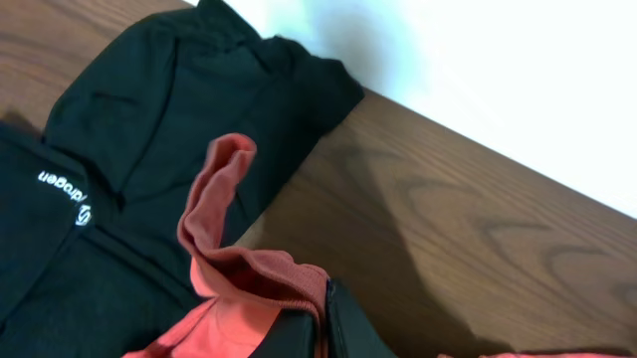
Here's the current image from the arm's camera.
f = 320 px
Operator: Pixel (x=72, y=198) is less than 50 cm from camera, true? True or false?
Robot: true
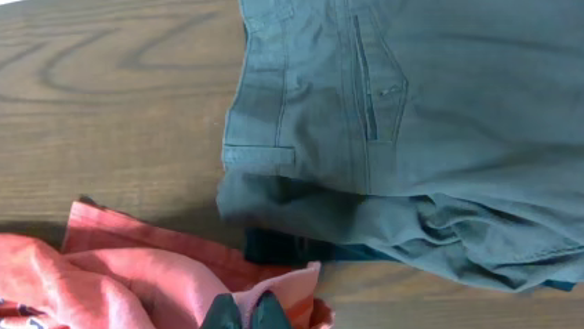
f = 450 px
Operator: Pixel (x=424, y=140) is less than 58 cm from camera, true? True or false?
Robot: true
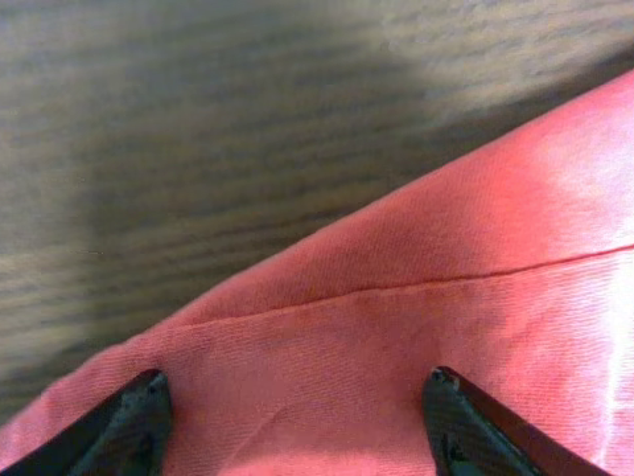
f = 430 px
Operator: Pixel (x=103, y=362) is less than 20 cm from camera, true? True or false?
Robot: true
